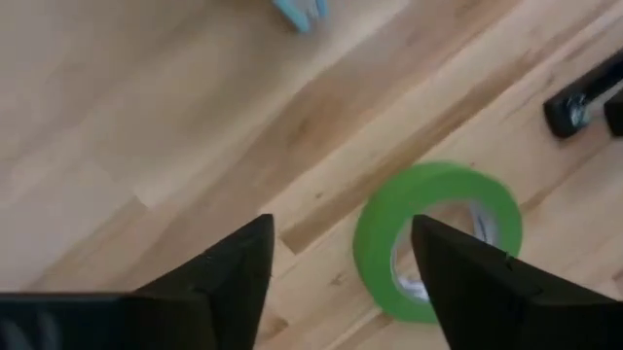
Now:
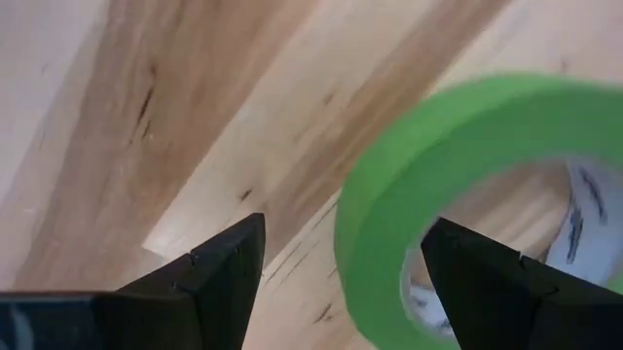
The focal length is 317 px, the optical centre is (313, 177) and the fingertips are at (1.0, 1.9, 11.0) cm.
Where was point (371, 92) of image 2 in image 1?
[390, 157]
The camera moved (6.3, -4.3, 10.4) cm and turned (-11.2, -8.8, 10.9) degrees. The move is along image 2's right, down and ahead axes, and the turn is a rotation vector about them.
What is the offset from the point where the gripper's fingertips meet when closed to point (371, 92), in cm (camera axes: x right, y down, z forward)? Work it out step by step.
Match in image 1: (390, 157)
Lens distortion: small
With the camera's turn undone = (390, 157) rotated by (11.2, 8.8, -10.9) degrees = (436, 70)
Parallax in x = 436 − 371 = 65 px
Pixels from centre = 436 − 313 = 123 px
Depth = (focal length × move right − pixels from centre × move ahead) ÷ parallax = (317 × 6.3 − 123 × 10.4) ÷ 65 = (1997.1 − 1279.2) ÷ 65 = 717.9 ÷ 65 = 11.0 cm
Right of the camera = (x − centre x) × depth ÷ focal length = (371 − 313) × 11.0 ÷ 317 = 2.0 cm
Down from the camera = (y − centre y) × depth ÷ focal length = (92 − 177) × 11.0 ÷ 317 = -2.9 cm
Offset = (right, down, depth) − fingertips = (2.0, -2.9, 11.0) − (1.0, 1.9, 11.0) = (1.0, -4.8, 0.0) cm
Would closing now pinch that exact spot? no
